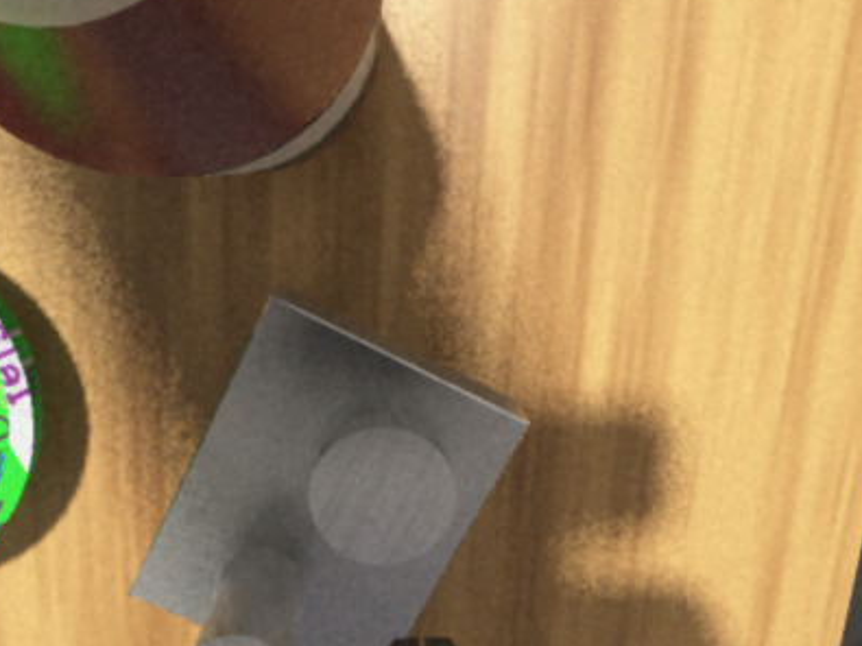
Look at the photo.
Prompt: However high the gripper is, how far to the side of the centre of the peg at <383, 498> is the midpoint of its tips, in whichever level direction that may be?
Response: 0.005 m

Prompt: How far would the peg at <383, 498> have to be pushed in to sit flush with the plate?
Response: 0.009 m

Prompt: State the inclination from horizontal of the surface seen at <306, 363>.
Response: 0 deg

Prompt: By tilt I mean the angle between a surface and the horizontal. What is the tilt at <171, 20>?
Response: 64 deg

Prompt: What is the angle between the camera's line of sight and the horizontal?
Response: 79 deg

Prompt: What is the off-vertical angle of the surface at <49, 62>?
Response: 26 deg

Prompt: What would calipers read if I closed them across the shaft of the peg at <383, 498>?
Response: 0.031 m

